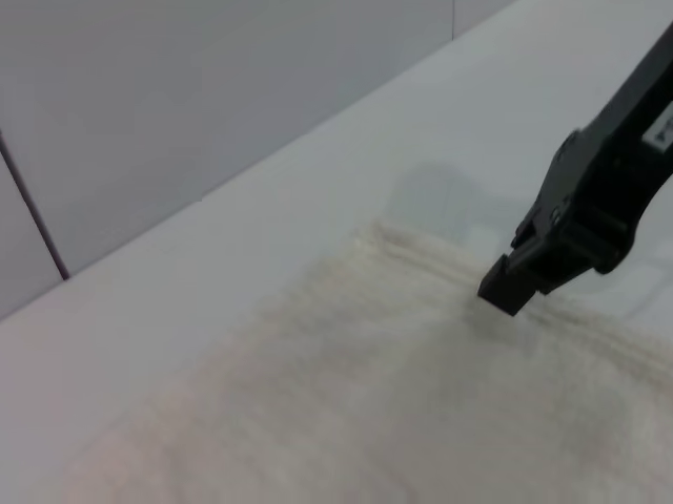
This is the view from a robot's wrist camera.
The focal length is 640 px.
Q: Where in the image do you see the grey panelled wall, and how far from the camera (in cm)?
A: 158,114, 45.7 cm
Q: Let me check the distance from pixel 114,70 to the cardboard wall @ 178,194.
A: I don't see any cardboard wall in this image.
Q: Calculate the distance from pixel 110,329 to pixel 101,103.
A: About 14.8 cm.
